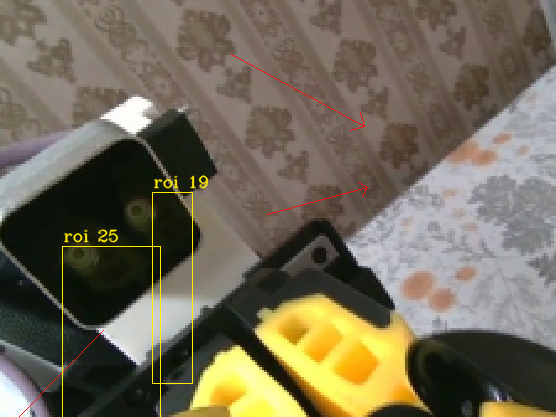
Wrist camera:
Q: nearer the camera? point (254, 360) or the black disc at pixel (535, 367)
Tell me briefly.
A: The black disc at pixel (535, 367) sits closer.
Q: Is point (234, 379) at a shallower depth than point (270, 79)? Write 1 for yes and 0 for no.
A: 1
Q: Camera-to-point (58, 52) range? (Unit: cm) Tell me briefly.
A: Estimated at 61 cm.
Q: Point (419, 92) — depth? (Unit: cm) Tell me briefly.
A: Its depth is about 77 cm.
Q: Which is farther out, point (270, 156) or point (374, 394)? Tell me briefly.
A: Point (270, 156) is further.
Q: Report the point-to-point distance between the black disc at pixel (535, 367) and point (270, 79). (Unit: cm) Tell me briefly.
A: It's about 64 cm.
